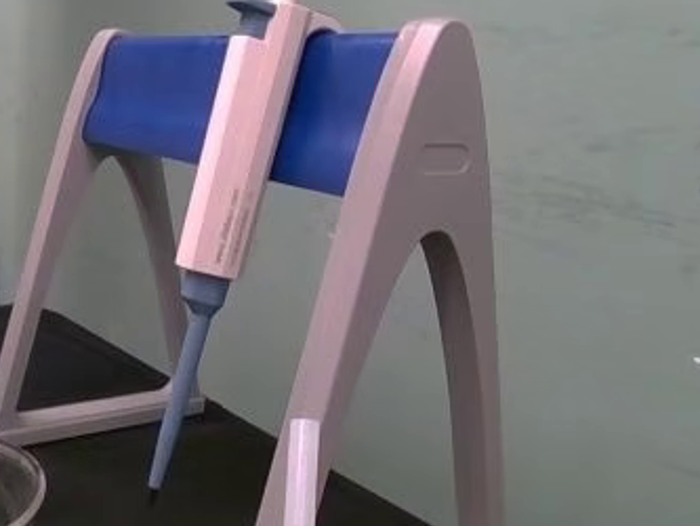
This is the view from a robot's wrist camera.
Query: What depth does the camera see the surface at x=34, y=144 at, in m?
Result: 1.452 metres.
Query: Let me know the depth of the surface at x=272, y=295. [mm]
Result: 991 millimetres.
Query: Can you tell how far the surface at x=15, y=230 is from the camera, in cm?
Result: 154.6 centimetres.
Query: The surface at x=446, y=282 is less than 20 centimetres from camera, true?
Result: No.
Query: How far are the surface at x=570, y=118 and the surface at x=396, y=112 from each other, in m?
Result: 0.435 metres.
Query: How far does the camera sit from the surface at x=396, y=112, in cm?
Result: 30.7 centimetres.
